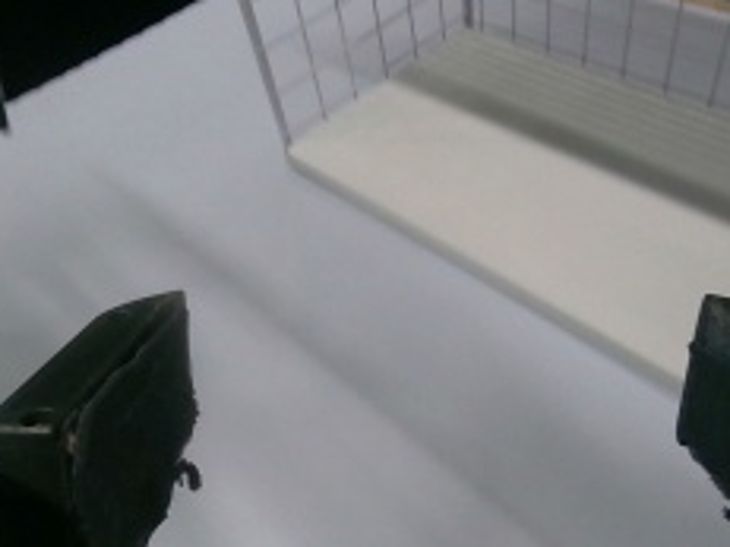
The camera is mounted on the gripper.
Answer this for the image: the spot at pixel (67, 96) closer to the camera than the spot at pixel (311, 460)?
Nope.
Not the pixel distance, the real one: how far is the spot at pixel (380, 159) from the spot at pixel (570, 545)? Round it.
Around 21cm.
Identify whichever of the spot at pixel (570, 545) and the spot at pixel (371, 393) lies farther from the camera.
The spot at pixel (371, 393).
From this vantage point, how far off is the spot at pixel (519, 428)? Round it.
Around 26cm.
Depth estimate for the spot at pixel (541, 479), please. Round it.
Around 25cm.
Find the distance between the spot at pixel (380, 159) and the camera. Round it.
Around 36cm.
